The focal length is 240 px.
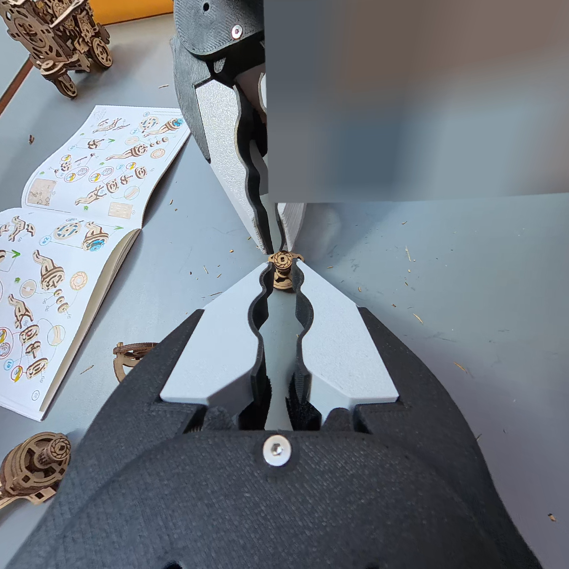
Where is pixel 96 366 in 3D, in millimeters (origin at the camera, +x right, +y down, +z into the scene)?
(-133, 58, 170)

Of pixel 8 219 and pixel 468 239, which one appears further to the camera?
pixel 8 219

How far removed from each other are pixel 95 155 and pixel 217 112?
19.1 cm

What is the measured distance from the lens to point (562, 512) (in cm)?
11.3

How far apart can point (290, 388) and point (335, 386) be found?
0.089 m

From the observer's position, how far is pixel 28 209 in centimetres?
23.4

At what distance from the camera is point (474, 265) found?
0.161 meters

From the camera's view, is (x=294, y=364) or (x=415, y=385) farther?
(x=294, y=364)

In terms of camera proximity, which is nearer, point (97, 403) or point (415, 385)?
point (415, 385)

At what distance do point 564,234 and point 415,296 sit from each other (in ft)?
0.360

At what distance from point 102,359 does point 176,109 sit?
0.262 metres

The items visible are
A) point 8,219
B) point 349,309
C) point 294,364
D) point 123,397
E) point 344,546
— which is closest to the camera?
point 344,546

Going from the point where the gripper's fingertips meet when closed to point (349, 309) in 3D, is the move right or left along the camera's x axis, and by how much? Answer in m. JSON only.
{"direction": "right", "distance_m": 0.026}

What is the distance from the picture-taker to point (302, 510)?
42 millimetres

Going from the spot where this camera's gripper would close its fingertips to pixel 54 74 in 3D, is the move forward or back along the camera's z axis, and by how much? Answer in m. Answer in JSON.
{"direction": "forward", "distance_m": 0.118}

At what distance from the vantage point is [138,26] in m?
0.346

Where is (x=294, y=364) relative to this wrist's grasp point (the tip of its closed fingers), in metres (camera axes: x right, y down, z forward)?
(0.007, 0.066, 0.000)

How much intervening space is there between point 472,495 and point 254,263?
0.160 meters

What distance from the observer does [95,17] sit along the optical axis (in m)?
0.348

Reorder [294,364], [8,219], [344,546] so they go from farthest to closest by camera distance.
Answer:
[8,219] > [294,364] > [344,546]

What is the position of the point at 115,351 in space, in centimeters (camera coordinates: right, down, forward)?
(-10.0, 3.9, 14.2)

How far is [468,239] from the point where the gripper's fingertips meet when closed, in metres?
0.132

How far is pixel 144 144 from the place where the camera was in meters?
0.244

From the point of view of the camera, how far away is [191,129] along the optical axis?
144 mm

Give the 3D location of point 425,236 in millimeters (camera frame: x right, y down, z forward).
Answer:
(102, -34, 173)

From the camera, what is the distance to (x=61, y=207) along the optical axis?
22.7 centimetres

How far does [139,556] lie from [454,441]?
0.065m
